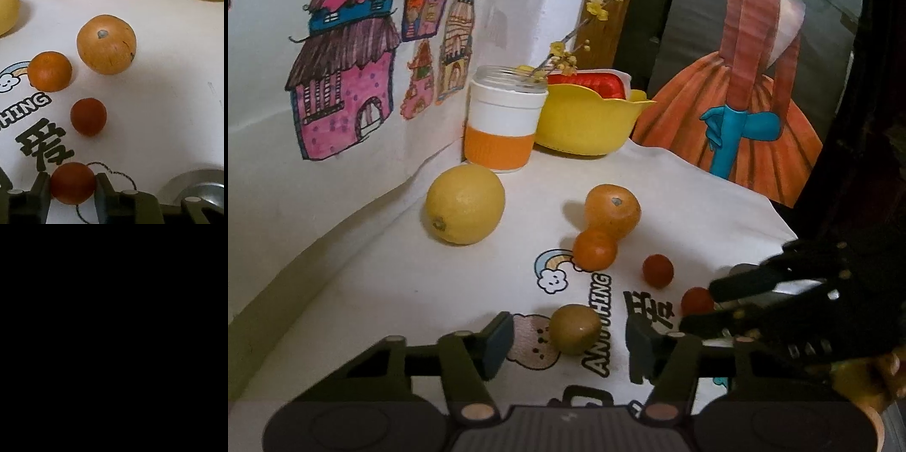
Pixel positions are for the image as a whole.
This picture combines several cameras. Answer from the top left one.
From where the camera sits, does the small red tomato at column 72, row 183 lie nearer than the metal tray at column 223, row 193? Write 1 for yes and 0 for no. 1
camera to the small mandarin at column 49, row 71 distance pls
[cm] 20.4 cm.
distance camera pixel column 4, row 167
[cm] 17.3 cm.
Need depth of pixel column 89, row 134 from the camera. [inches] 7.6 in.
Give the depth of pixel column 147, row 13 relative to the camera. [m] 0.307 m.
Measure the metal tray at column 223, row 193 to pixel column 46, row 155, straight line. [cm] 11.6 cm.
